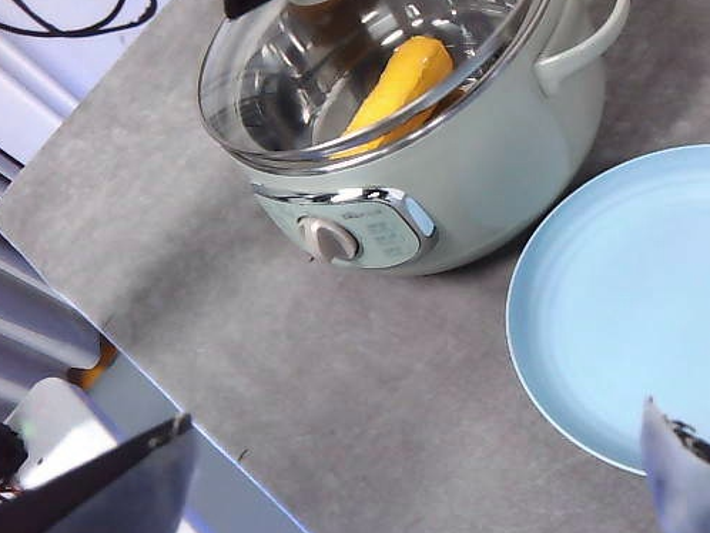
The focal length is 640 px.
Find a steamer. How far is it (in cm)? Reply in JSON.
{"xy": [484, 151], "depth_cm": 34.9}
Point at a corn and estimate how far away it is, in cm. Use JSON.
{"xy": [399, 80], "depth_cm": 42.7}
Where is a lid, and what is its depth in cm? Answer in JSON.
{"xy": [284, 80], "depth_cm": 46.8}
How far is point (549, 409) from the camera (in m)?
0.356
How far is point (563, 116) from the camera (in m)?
0.371
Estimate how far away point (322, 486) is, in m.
0.413
